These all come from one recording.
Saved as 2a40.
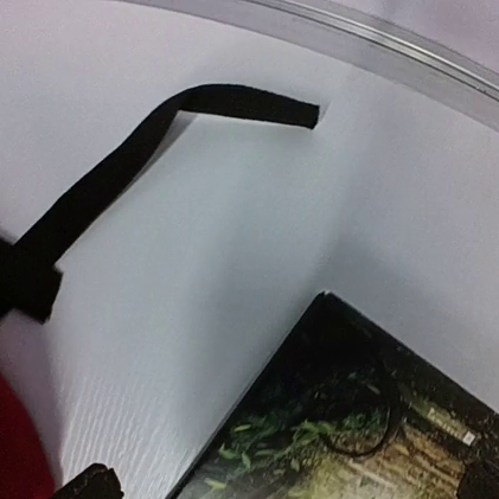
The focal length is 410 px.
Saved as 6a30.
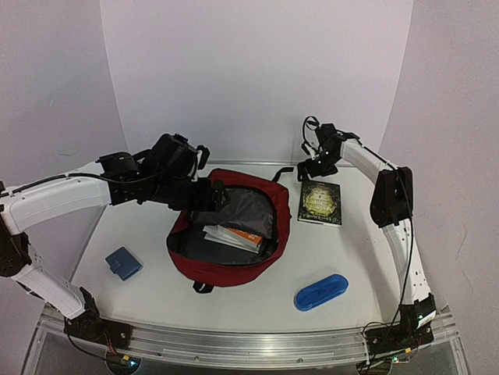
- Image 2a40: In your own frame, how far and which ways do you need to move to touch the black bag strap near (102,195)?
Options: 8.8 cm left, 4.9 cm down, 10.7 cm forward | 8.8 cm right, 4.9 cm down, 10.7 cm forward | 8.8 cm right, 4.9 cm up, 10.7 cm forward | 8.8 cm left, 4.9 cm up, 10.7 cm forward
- 8.8 cm left, 4.9 cm up, 10.7 cm forward
